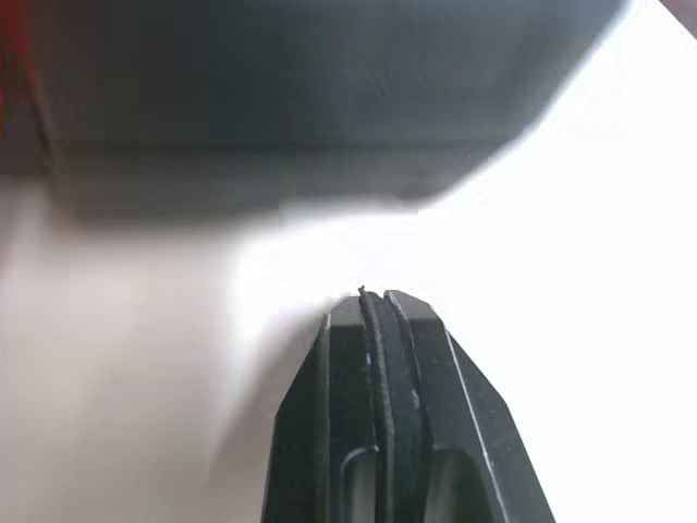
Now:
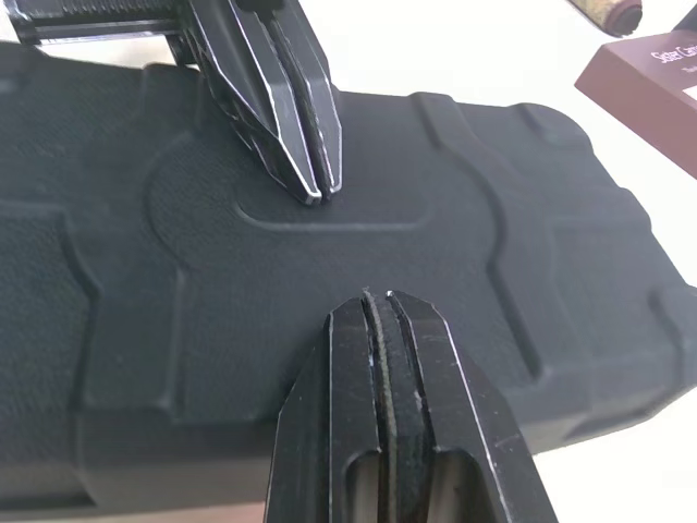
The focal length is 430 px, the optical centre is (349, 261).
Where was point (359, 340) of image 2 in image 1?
on the gripper
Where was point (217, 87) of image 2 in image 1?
out of view
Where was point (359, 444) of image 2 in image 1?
on the gripper
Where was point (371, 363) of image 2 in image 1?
on the gripper
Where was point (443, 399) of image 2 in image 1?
on the gripper
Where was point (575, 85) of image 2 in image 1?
out of view
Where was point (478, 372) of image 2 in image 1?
on the gripper
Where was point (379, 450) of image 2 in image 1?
on the gripper
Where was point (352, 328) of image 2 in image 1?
on the gripper
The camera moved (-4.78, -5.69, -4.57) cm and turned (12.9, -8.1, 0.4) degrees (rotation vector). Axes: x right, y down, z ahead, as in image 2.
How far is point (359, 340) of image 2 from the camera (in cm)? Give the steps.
Match in image 1: it moves with the camera, so can't triangulate
Depth ≈ 7.3 cm
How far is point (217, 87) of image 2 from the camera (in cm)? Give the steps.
Match in image 1: out of view, so can't triangulate
Depth ≈ 12.2 cm
